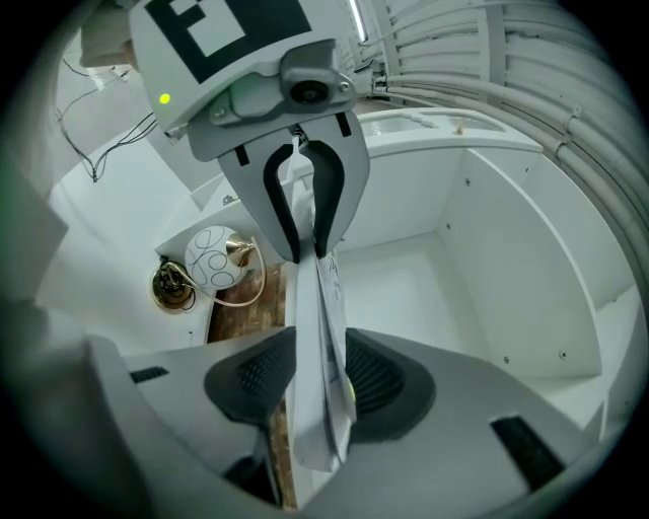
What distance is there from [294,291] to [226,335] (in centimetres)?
50.4

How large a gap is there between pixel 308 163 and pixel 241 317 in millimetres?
503

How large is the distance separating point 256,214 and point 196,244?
0.666 ft

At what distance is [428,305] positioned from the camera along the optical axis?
0.28m

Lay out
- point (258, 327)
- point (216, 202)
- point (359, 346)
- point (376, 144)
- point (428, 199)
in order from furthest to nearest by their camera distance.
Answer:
1. point (258, 327)
2. point (216, 202)
3. point (428, 199)
4. point (376, 144)
5. point (359, 346)

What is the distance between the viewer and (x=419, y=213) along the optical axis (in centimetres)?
31.3

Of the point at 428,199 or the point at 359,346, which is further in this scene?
the point at 428,199

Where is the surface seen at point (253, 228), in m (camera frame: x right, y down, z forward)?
(-0.156, -0.054, 0.316)

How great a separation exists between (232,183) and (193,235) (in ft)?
1.07

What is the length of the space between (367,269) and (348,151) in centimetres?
31.0

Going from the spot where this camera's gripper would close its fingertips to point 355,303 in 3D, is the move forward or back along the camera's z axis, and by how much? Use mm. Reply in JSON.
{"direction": "forward", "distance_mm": 233}

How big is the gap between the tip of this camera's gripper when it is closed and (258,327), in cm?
41.8

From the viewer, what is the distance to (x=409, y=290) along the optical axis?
316 millimetres

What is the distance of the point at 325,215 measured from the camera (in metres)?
0.12

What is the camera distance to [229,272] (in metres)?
0.25

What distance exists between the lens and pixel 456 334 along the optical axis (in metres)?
0.23

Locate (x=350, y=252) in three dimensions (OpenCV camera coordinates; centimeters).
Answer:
(7.2, -0.1, 41.2)

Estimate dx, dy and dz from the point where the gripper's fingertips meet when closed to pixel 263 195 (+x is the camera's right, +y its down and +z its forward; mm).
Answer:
(-39, -97, 0)

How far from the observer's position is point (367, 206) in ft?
0.96

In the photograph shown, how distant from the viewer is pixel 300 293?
0.363 ft

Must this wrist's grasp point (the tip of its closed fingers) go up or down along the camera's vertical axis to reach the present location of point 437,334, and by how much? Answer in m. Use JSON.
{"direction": "down", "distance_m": 0.112}

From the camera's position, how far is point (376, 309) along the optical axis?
1.038ft

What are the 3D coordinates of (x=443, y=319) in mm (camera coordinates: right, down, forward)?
(251, 140, 258)

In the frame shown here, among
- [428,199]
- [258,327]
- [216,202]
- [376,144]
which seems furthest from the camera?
[258,327]

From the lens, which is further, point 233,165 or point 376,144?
point 376,144

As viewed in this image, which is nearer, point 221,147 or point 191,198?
point 221,147

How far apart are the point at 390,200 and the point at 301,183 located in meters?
0.18
